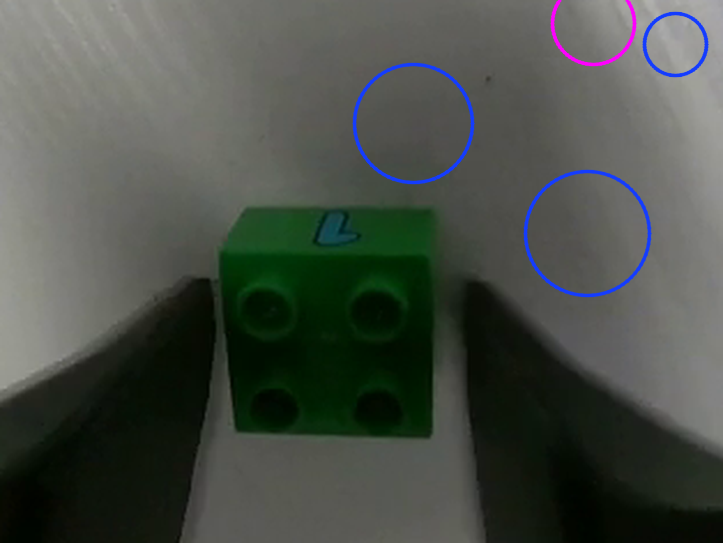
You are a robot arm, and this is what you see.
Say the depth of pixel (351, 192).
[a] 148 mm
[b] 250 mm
[a] 148 mm
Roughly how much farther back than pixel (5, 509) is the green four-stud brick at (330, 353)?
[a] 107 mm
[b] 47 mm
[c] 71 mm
[c] 71 mm
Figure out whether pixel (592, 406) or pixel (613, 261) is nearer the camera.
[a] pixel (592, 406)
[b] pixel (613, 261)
[a] pixel (592, 406)
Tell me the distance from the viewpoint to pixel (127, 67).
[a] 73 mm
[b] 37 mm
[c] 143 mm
[c] 143 mm
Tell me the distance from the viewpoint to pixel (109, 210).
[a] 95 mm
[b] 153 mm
[b] 153 mm
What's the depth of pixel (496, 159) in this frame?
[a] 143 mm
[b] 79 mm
[a] 143 mm
